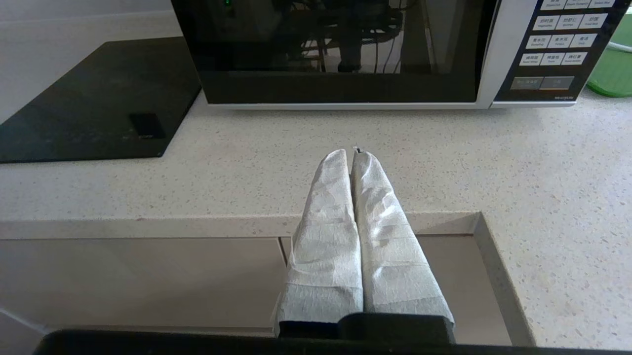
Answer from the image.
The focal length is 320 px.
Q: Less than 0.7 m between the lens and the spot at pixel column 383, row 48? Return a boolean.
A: true
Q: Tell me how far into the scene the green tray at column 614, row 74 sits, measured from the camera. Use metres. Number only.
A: 0.469
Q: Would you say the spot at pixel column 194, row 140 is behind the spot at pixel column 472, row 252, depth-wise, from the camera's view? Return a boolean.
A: true
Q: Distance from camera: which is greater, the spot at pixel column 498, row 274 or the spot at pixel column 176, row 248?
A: spot at pixel column 176, row 248
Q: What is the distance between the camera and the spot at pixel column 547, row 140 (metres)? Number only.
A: 0.409
